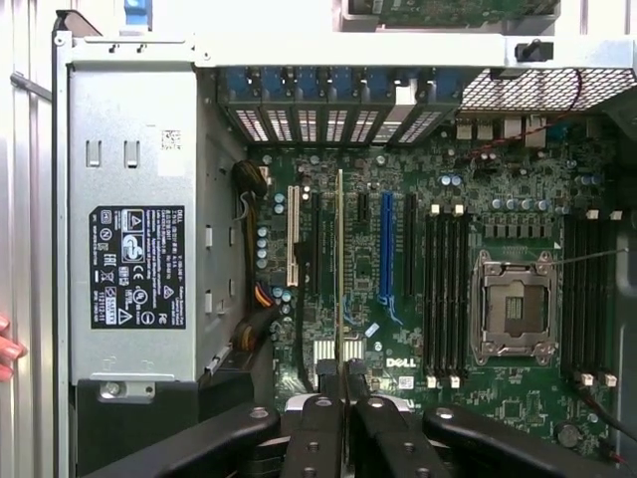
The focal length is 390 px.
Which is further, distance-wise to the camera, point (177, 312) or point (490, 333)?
point (490, 333)

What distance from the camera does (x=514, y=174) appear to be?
0.346 m

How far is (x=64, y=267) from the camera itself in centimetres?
20.2

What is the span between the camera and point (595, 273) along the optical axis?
34.8 cm

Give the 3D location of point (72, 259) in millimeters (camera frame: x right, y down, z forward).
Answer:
(-128, 8, 203)

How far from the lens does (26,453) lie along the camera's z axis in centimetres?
36.9

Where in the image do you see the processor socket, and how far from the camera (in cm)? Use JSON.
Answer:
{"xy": [517, 308], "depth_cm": 34.8}

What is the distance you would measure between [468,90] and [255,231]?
0.199 m

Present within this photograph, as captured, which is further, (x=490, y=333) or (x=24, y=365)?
(x=24, y=365)

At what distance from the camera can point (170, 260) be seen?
8.01 inches

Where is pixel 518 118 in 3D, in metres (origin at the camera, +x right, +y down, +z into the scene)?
(0.164, -0.103, 0.317)

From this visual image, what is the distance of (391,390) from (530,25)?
33.9 cm

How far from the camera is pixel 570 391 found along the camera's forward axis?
0.351m

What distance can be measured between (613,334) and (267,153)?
1.148 ft

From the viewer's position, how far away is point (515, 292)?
1.136 feet

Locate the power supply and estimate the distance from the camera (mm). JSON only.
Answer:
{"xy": [130, 250], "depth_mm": 203}

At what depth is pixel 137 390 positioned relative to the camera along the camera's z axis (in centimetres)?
20.6

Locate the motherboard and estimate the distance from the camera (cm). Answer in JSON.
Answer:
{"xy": [510, 390], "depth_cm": 35.1}

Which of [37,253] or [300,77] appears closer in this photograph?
[300,77]

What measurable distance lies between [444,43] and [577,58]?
68 mm
